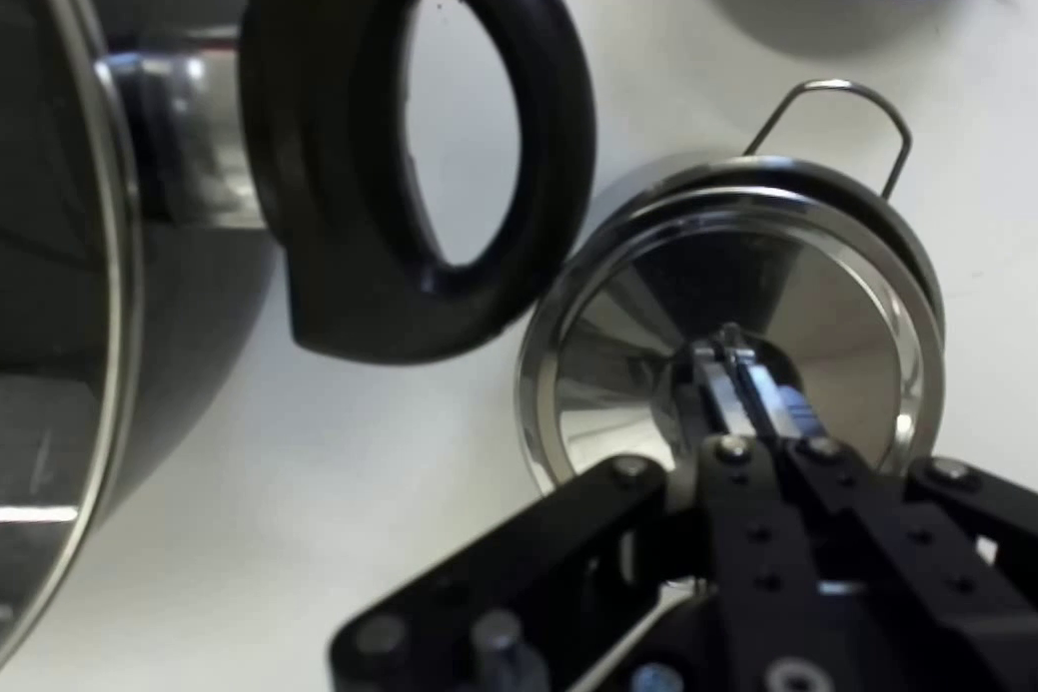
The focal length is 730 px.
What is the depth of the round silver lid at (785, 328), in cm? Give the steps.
True size ≈ 10.5 cm
Endpoints: (523, 344), (934, 320)
Size in the image = √((934 − 523)² + (344 − 320)²) = 412 px
Distance from the camera = focal length × true size ÷ size in the image = 730 × 10.5 ÷ 412 = 18.6 cm
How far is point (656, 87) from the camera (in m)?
0.219
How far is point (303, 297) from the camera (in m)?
0.129
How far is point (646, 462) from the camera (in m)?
0.121
